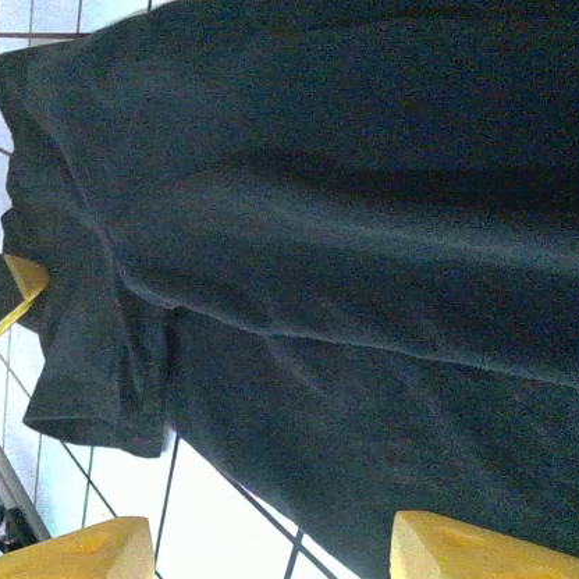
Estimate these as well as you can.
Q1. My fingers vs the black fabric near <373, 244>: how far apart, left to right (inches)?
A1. 1.5 inches to the right.

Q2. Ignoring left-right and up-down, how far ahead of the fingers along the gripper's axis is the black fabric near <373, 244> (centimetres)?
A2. About 12.3 centimetres.

